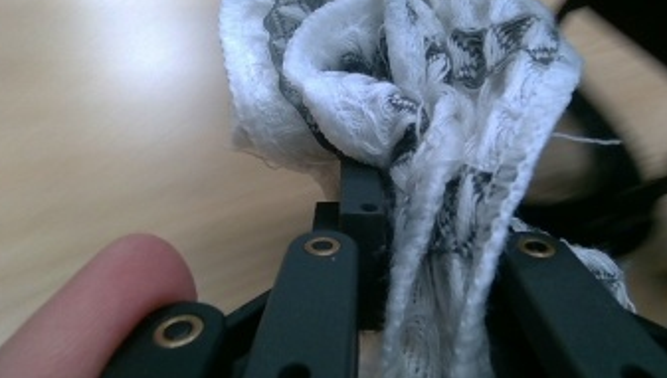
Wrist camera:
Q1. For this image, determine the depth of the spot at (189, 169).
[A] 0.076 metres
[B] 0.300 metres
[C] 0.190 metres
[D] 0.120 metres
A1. C

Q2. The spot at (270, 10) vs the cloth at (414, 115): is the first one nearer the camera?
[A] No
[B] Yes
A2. A

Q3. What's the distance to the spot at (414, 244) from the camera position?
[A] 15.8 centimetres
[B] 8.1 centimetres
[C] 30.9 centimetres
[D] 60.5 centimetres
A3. B

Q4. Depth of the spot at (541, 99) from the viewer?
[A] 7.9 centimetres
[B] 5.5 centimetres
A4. A

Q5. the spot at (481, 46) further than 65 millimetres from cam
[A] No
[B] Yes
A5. B

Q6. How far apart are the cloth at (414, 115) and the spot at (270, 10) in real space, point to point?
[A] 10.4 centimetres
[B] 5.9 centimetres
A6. B

